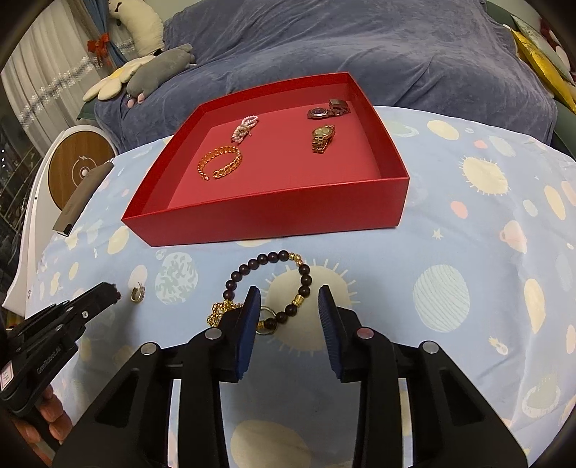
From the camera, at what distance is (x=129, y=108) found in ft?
2.66

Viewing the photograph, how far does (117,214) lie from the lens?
10.43 inches

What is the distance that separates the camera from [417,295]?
0.416 ft

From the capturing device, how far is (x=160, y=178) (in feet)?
0.73

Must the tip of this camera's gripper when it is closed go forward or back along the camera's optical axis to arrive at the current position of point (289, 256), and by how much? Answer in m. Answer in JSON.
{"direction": "forward", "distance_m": 0.034}

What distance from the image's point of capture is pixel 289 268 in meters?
0.16

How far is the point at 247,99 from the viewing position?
29.3 centimetres

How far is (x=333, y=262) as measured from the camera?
0.509 ft

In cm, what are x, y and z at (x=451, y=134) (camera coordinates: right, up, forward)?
(21.1, 12.8, 20.7)

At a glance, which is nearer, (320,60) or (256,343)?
(256,343)

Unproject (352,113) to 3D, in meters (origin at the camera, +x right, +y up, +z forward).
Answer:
(0.087, 0.163, 0.259)

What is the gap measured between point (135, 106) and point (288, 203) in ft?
3.88

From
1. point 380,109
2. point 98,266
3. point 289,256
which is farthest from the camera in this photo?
point 380,109

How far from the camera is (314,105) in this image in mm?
293

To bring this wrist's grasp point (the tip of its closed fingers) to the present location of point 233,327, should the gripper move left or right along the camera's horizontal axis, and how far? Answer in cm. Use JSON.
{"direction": "left", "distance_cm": 2.4}

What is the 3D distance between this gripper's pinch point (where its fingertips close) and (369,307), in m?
0.05

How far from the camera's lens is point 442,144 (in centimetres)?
20.0

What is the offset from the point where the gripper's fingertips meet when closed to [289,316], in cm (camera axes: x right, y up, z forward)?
(0.0, -1.8, 1.0)

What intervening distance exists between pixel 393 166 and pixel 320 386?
155mm

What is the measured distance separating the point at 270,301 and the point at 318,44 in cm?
86.9

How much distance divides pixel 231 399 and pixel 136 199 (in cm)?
20.0

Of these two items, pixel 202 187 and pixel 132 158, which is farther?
pixel 132 158

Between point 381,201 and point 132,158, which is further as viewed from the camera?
point 132,158

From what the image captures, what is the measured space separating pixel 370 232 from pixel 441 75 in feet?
2.33

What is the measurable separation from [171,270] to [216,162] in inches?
5.86

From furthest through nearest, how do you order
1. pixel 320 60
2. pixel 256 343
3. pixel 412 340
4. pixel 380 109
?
pixel 320 60, pixel 380 109, pixel 256 343, pixel 412 340

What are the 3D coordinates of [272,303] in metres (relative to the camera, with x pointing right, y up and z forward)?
(-0.011, -0.048, 0.148)
